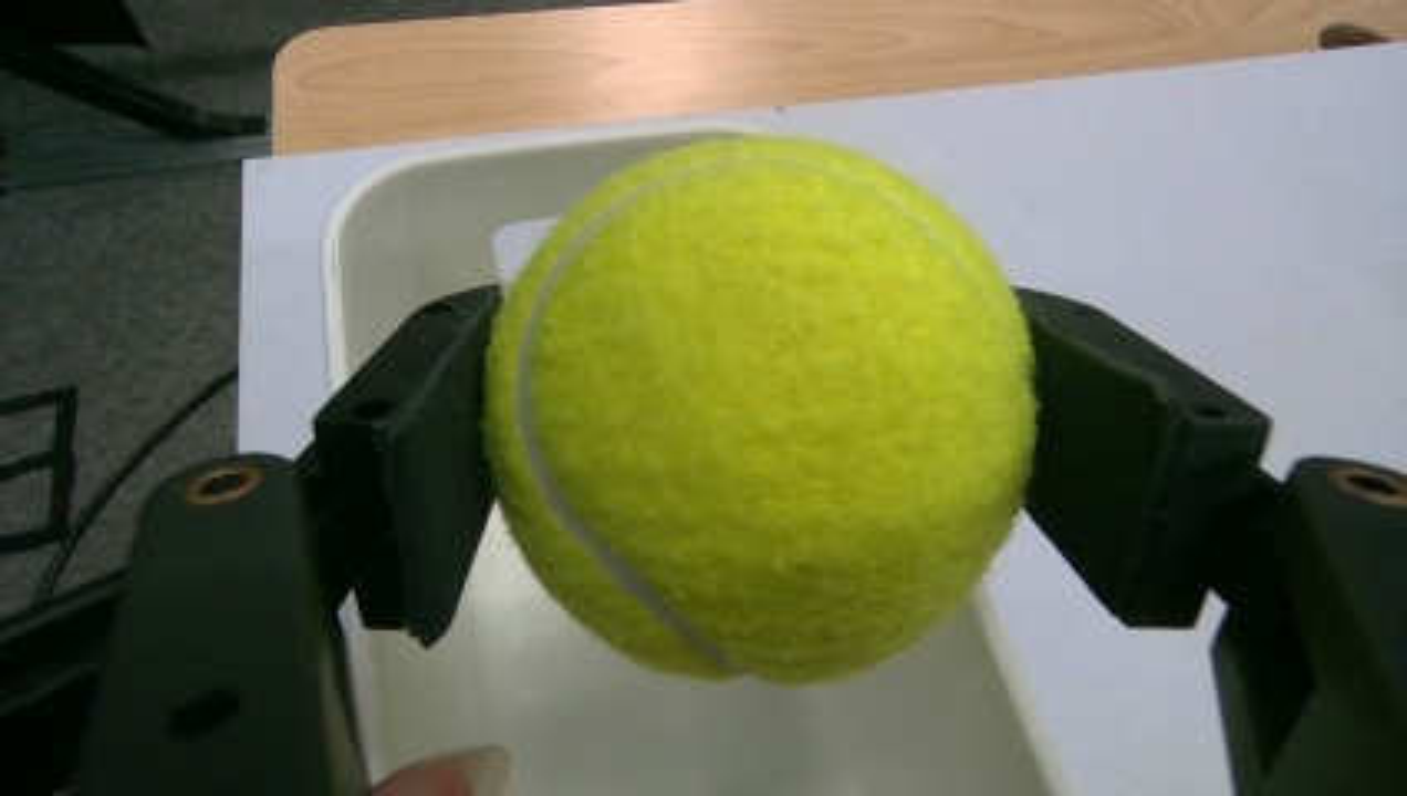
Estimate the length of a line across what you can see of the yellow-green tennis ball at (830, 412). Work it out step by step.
True size ~ 6.8 cm
Edges: (490, 394), (1033, 423)
Apparent size = sqrt((1033 - 490)**2 + (423 - 394)**2) = 544 px
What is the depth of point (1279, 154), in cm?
31.8
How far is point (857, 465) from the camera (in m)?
0.08
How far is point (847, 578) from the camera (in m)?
0.08
